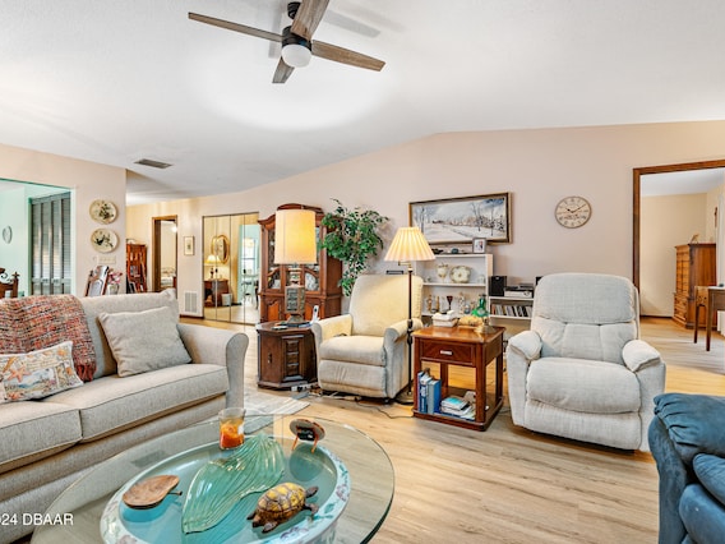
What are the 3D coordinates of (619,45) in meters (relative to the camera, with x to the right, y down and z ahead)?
(1.70, -1.49, 2.33)

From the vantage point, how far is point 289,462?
1.39 m

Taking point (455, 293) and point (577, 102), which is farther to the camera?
point (455, 293)

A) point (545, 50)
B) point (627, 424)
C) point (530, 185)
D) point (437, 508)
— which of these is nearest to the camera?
point (437, 508)

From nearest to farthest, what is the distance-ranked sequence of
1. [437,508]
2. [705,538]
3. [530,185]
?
[705,538] → [437,508] → [530,185]

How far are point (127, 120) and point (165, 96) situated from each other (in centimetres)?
71

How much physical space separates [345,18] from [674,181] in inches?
240

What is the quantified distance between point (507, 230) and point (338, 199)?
2.33 m

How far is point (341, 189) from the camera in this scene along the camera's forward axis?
515 centimetres

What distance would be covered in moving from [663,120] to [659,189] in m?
3.69

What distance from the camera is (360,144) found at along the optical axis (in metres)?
4.57

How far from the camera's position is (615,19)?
6.92 feet

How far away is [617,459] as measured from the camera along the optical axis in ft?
6.72

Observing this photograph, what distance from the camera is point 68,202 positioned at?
15.5 ft

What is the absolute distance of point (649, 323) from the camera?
6.38m

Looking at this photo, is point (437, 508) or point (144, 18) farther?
point (144, 18)

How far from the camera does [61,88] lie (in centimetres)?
302

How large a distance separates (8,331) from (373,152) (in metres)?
3.98

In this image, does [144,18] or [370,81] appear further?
[370,81]

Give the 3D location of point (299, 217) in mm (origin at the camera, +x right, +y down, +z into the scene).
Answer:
(-531, -462, 3152)

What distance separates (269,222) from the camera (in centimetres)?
529

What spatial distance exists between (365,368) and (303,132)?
2.67 m

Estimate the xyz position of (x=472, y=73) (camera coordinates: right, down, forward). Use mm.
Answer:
(878, -1569, 2858)
